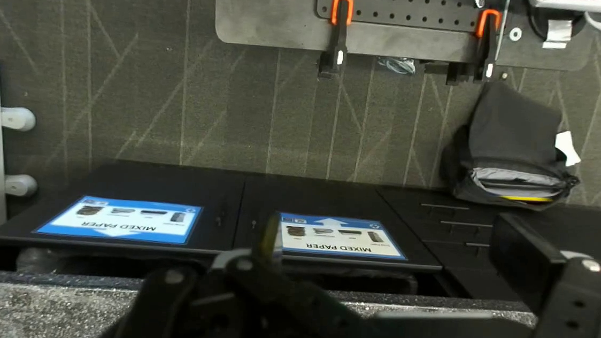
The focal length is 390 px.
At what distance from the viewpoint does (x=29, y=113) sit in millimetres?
1325

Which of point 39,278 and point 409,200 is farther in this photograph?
point 409,200

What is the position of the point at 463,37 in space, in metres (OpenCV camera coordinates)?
(0.254, -0.204, 0.602)

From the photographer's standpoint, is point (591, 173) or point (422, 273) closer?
point (422, 273)

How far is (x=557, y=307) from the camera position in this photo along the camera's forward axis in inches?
3.49

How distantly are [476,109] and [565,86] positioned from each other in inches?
15.29

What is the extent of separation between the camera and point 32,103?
133.1 cm

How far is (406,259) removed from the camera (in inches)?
33.32

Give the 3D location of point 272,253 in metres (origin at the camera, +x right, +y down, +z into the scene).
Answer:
(-0.009, 0.028, 0.130)

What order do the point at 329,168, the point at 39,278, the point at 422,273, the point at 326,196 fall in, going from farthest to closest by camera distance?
the point at 329,168 > the point at 326,196 > the point at 422,273 > the point at 39,278

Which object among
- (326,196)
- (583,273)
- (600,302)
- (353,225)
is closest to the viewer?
(600,302)

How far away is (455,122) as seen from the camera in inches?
57.40

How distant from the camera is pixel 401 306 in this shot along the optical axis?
25.57 inches

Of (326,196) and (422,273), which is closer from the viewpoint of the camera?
(422,273)

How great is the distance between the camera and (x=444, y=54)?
0.606m

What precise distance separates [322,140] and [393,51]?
834mm

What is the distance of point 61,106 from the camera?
133.9 centimetres

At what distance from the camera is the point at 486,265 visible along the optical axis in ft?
2.835

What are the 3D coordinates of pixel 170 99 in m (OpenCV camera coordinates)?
(-0.442, -0.237, 1.357)

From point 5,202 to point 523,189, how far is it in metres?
1.747

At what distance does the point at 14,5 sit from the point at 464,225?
1513mm

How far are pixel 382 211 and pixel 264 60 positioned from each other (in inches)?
25.36

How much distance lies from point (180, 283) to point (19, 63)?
152.3 cm
